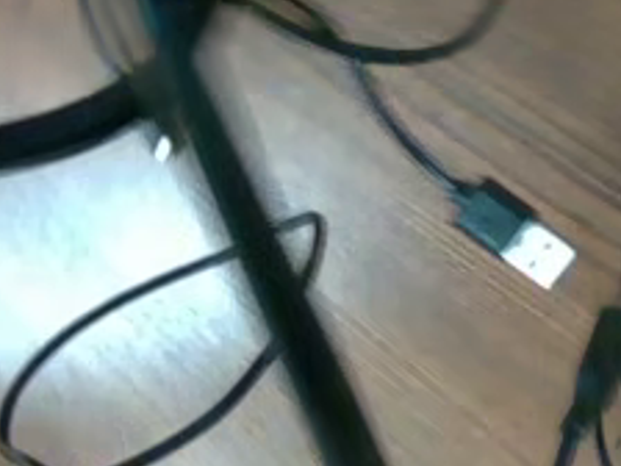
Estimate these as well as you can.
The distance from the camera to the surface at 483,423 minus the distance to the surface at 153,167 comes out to -4.0 in.
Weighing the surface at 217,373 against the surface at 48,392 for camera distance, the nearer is the surface at 217,373.
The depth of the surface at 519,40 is 11.3 in.
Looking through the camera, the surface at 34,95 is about 17.9 in away.
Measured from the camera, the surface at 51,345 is 17.7 in away.
